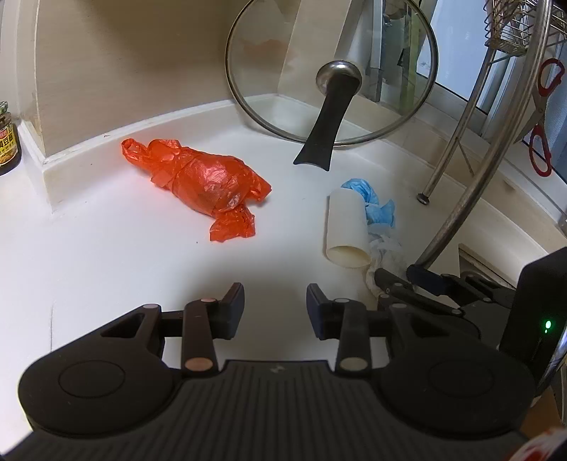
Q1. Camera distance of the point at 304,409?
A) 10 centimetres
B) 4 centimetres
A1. B

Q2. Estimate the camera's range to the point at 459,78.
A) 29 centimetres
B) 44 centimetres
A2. B

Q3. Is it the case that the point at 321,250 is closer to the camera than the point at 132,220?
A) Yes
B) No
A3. B

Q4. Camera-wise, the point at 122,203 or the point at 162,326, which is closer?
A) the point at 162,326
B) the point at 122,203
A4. A

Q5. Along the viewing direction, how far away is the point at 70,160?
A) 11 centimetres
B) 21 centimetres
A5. B

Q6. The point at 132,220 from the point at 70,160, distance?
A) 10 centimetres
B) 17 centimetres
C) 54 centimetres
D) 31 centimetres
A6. A

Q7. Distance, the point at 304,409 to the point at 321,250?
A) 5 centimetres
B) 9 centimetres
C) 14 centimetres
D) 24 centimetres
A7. D

